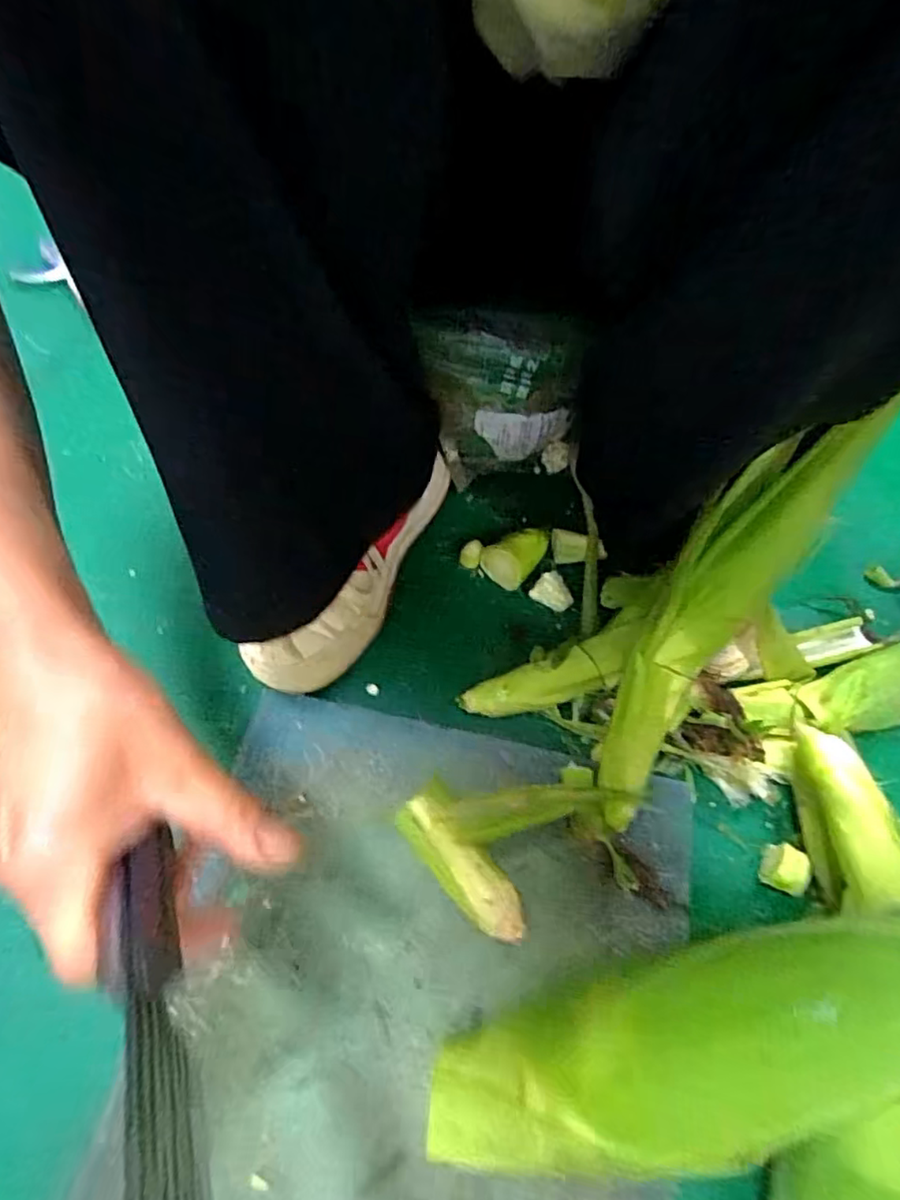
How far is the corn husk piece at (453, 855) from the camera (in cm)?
37.9
